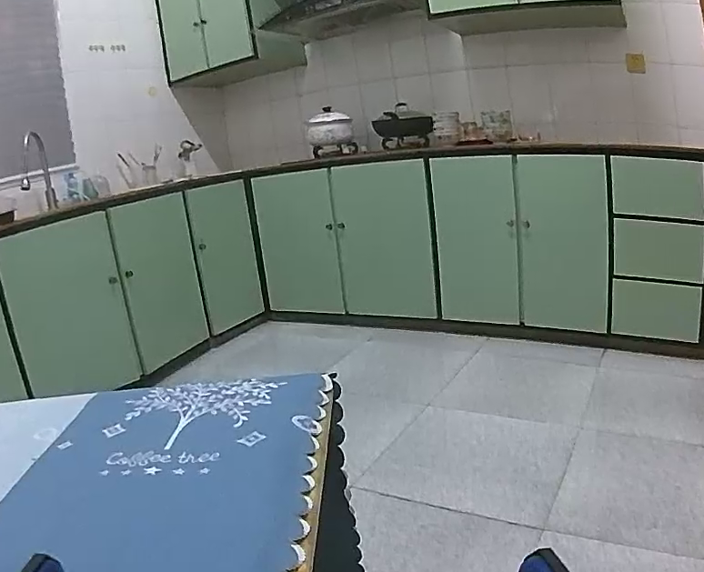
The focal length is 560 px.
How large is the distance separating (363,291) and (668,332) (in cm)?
135.9

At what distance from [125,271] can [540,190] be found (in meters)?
1.648

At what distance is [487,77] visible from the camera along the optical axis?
2580 mm

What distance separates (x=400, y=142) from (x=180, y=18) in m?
1.454

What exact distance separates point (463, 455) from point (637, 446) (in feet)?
1.664

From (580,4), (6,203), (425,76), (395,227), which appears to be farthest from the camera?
(425,76)

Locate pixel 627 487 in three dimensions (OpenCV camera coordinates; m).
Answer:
(0.695, 0.461, 1.203)

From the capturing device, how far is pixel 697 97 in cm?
211.1

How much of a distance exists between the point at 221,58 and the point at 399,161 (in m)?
1.196

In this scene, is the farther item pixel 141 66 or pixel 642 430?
pixel 141 66

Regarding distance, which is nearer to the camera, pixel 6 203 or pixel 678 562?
pixel 678 562

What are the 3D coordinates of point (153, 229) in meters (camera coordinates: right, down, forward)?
(-0.812, -0.254, 2.224)

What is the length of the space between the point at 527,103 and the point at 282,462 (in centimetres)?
244.7

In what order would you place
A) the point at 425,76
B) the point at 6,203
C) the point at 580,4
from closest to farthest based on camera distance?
the point at 6,203 → the point at 580,4 → the point at 425,76

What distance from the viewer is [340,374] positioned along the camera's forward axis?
2089 millimetres

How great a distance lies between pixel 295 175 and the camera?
102.93 inches

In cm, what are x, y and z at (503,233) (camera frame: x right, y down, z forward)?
(60.6, -22.5, 219.8)

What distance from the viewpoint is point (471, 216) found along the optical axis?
224.7cm

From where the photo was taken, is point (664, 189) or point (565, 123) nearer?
point (664, 189)

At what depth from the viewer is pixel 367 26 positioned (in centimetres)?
280.0

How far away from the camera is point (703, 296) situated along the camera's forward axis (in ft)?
6.025

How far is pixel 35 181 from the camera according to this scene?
2.267 m

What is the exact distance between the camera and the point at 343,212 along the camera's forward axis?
2.543 m
